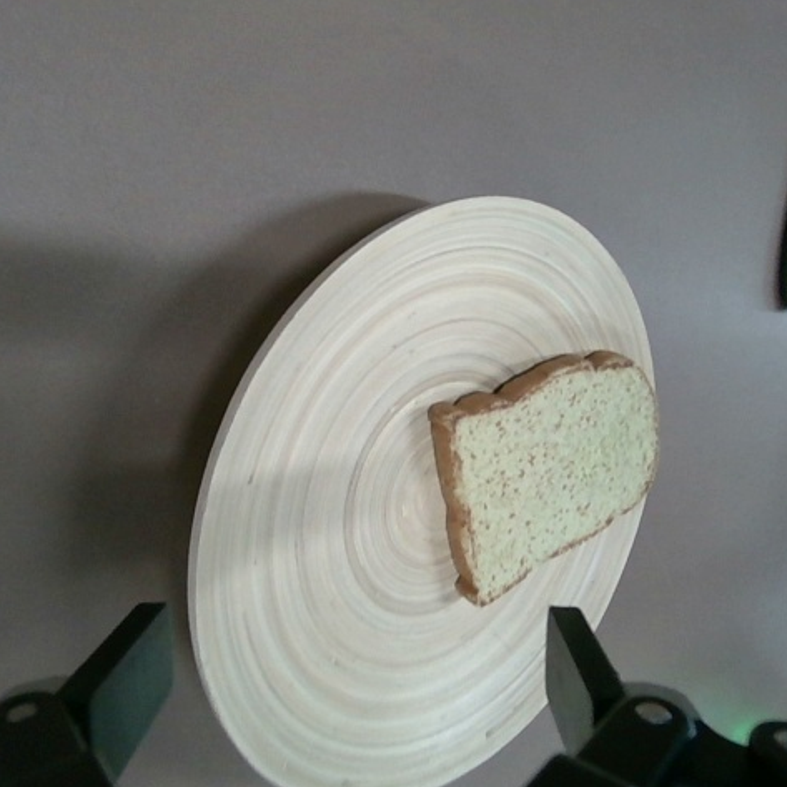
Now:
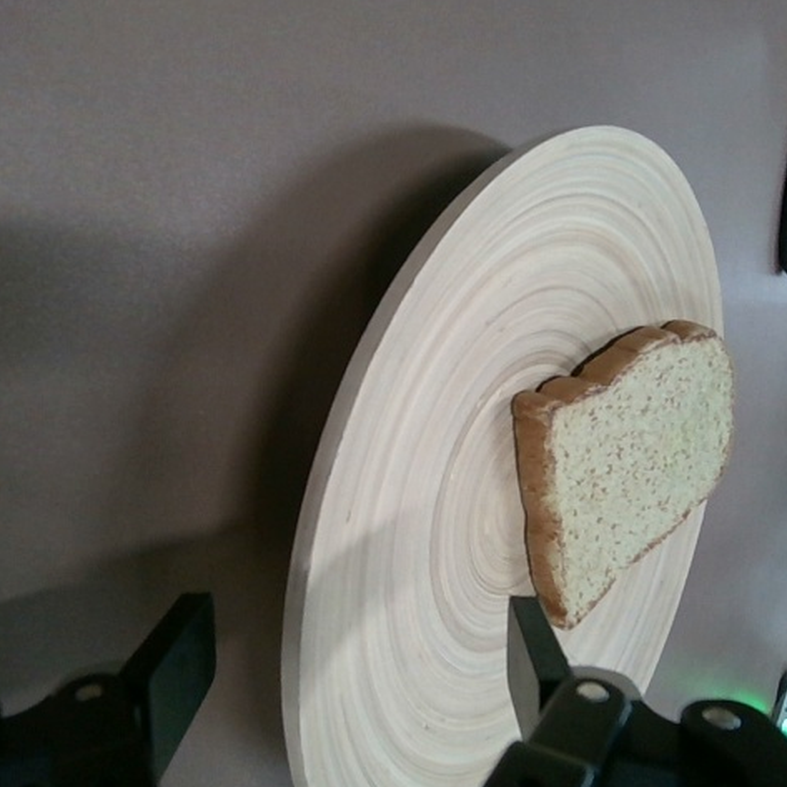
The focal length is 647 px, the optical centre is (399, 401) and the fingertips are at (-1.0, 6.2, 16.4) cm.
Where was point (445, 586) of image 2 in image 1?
[360, 553]
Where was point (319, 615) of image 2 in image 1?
[218, 547]
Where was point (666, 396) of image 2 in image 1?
[581, 415]
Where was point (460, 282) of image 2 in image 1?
[355, 314]
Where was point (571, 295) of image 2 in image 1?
[487, 326]
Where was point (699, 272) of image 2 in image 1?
[621, 310]
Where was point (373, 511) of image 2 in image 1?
[279, 483]
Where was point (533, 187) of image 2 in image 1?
[424, 242]
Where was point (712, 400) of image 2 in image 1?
[633, 421]
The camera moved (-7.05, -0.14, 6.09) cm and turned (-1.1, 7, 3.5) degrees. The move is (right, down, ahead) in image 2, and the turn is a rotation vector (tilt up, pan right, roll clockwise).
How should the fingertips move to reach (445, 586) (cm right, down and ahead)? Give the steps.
Match in image 1: (360, 553)
Lens distortion: small
Without the rotation = (360, 553) rotated by (1.1, -7, -3.5) degrees = (289, 547)
Disparity in x = 289 - 445 = -156 px
Pixels from centre = 289 - 399 = -110 px
Depth = (focal length * move right - pixels from centre * move ahead) / disparity = (647 * (-7.05) - (-110) * 6.09) / (-156) = (-4561.35 - (-669.9)) / (-156) = -3891.45 / (-156) = 24.9 cm
Right of the camera = (x - centre x) * depth / focal length = (445 - 399) * 24.9 / 647 = 1.8 cm
Down from the camera = (y - centre y) * depth / focal length = (586 - 401) * 24.9 / 647 = 7.1 cm
Offset = (right, down, depth) - fingertips = (1.8, 7.1, 24.9) - (-1.0, 6.2, 16.4) = (2.8, 0.9, 8.5) cm
Would closing now pinch that exact spot? no
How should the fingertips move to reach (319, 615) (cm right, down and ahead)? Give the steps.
Match in image 1: (218, 547)
Lens distortion: small
Without the rotation = (218, 547) rotated by (1.1, -7, -3.5) degrees = (140, 554)
Disparity in x = 140 - 319 = -179 px
Pixels from centre = 140 - 399 = -259 px
Depth = (focal length * move right - pixels from centre * move ahead) / disparity = (647 * (-7.05) - (-259) * 6.09) / (-179) = (-4561.35 - (-1577.31)) / (-179) = -2984.04 / (-179) = 16.7 cm
Right of the camera = (x - centre x) * depth / focal length = (319 - 399) * 16.7 / 647 = -2.1 cm
Down from the camera = (y - centre y) * depth / focal length = (615 - 401) * 16.7 / 647 = 5.5 cm
Offset = (right, down, depth) - fingertips = (-2.1, 5.5, 16.7) - (-1.0, 6.2, 16.4) = (-1.1, -0.7, 0.3) cm
Would closing now pinch that exact spot? yes
